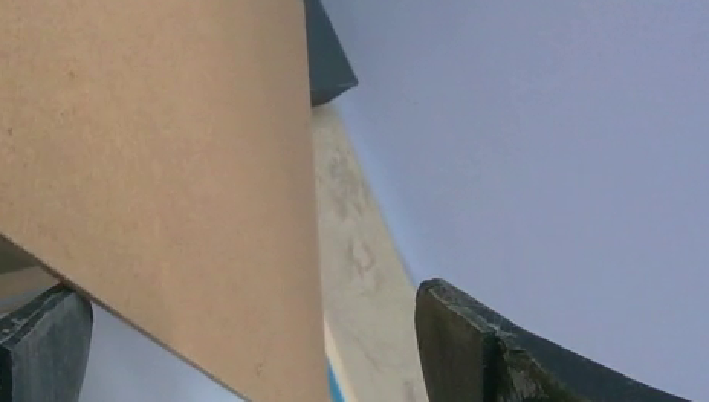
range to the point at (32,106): 13 centimeters
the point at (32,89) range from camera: 13 centimeters
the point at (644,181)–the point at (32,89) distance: 52 centimeters
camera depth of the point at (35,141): 13 centimeters
